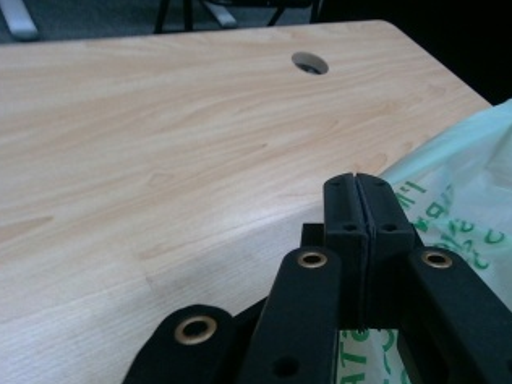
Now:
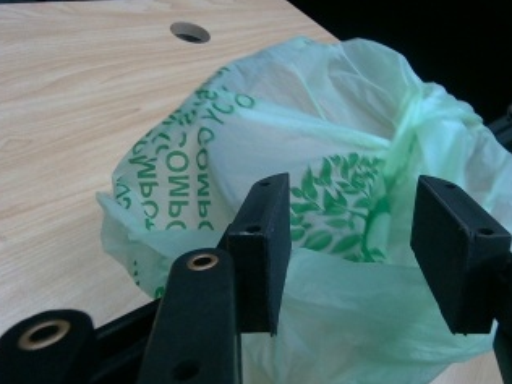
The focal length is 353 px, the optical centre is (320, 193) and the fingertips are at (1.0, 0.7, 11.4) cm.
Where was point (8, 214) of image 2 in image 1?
[154, 254]
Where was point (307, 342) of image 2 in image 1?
out of view
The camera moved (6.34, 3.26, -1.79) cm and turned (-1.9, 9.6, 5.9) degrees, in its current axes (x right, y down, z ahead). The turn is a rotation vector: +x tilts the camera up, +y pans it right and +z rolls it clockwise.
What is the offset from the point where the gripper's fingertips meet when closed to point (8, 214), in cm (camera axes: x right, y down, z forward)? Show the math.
In image 1: (154, 254)
Lens distortion: small
With the camera's turn undone = (154, 254) rotated by (1.9, -9.6, -5.9) degrees = (84, 269)
Parallax in x = 84 - 8 = 76 px
Pixels from centre = 84 - 320 = -236 px
Depth = (focal length * move right - pixels from centre * move ahead) / parallax = (353 * 6.34 - (-236) * (-1.79)) / 76 = (2238.02 - 422.44) / 76 = 1815.58 / 76 = 23.9 cm
Right of the camera ~ -21.4 cm
Down from the camera ~ 1.5 cm
From the fingertips = (right, down, depth) - fingertips = (-21.4, 1.5, 23.9) - (1.0, 0.7, 11.4) = (-22.4, 0.8, 12.5) cm
Between the fingers? no
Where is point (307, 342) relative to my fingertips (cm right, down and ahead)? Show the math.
In image 1: out of view, so can't triangulate
Estimated depth ~ 10.9 cm
Right of the camera = (x - centre x) * depth / focal length = (307 - 320) * 10.9 / 353 = -0.4 cm
Down from the camera = (y - centre y) * depth / focal length = (342 - 193) * 10.9 / 353 = 4.6 cm
From the fingertips = (right, down, depth) - fingertips = (-0.4, 4.6, 10.9) - (1.0, 0.7, 11.4) = (-1.4, 3.9, -0.5) cm
Between the fingers? no
